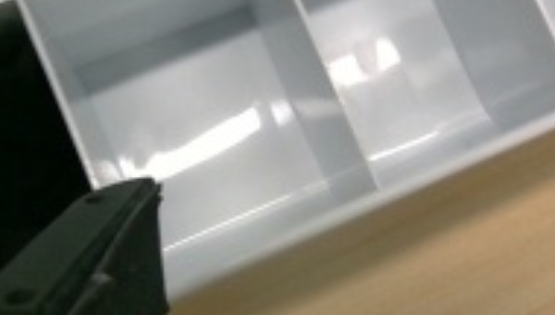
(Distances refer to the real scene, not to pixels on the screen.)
measured distance the spot at (425, 161) to the spot at (311, 284):
56 mm
the spot at (311, 284) camera distance:
205 mm
the spot at (425, 161) depth from viewpoint:
213 mm
the spot at (45, 179) range from camera:
166 mm
the spot at (4, 94) distance to camera:
153 mm
how much farther the spot at (536, 173) is than the spot at (135, 261):
133 mm
camera range to the spot at (518, 217):
215 mm
straight-line distance the spot at (4, 94) to the spot at (45, 179):
24 mm
